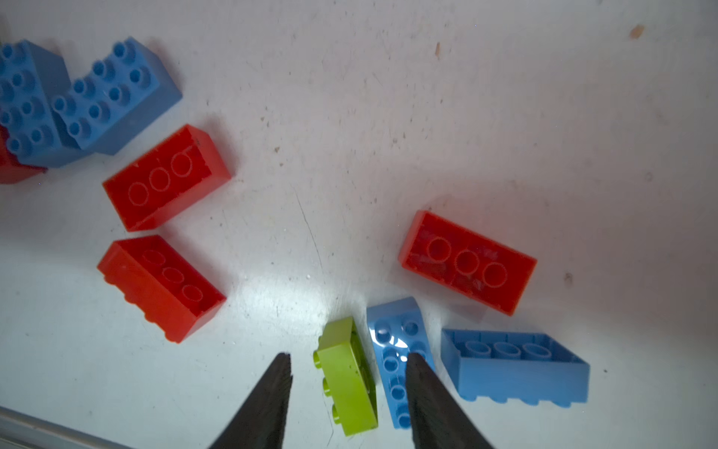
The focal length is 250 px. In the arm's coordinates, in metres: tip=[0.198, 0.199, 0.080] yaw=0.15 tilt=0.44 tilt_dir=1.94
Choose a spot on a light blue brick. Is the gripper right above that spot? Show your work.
Light blue brick: pixel (388, 350)
Spot straight below the gripper: (354, 300)
Gap right in the image ≈ 0.021 m
Gap up in the image ≈ -0.020 m
Image right, in the arm's axes = (cos(yaw), sin(yaw)) = (cos(0.15), sin(0.15)) = (0.989, 0.149)
Image up, in the arm's axes = (-sin(yaw), cos(yaw)) = (-0.149, 0.989)
Move = gap right × image right + gap up × image up = 0.021 × (0.989, 0.149) + (-0.020) × (-0.149, 0.989) = (0.024, -0.017) m
Goal = tip + move = (0.198, 0.199) + (0.024, -0.017) = (0.222, 0.182) m
Distance to move = √(0.024² + (-0.017)²) = 0.029 m
Lined up (within 0.02 m)? 0.029 ≥ 0.02, so no
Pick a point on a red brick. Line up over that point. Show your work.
Red brick: pixel (468, 262)
Spot straight below the gripper: (354, 300)
Gap right in the image ≈ 0.064 m
Gap up in the image ≈ 0.029 m
Image right, in the arm's axes = (cos(yaw), sin(yaw)) = (cos(0.15), sin(0.15)) = (0.989, 0.149)
Image up, in the arm's axes = (-sin(yaw), cos(yaw)) = (-0.149, 0.989)
Move = gap right × image right + gap up × image up = 0.064 × (0.989, 0.149) + 0.029 × (-0.149, 0.989) = (0.059, 0.038) m
Goal = tip + move = (0.198, 0.199) + (0.059, 0.038) = (0.257, 0.237) m
Distance to move = √(0.059² + 0.038²) = 0.070 m
Lined up already (within 0.02 m)? 0.070 ≥ 0.02, so no
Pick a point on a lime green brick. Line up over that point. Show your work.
Lime green brick: pixel (348, 379)
Spot straight below the gripper: (354, 300)
Gap right in the image ≈ -0.002 m
Gap up in the image ≈ -0.030 m
Image right, in the arm's axes = (cos(yaw), sin(yaw)) = (cos(0.15), sin(0.15)) = (0.989, 0.149)
Image up, in the arm's axes = (-sin(yaw), cos(yaw)) = (-0.149, 0.989)
Move = gap right × image right + gap up × image up = -0.002 × (0.989, 0.149) + (-0.030) × (-0.149, 0.989) = (0.002, -0.030) m
Goal = tip + move = (0.198, 0.199) + (0.002, -0.030) = (0.200, 0.169) m
Distance to move = √(0.002² + (-0.030)²) = 0.030 m
Lined up already (within 0.02 m)? 0.030 ≥ 0.02, so no
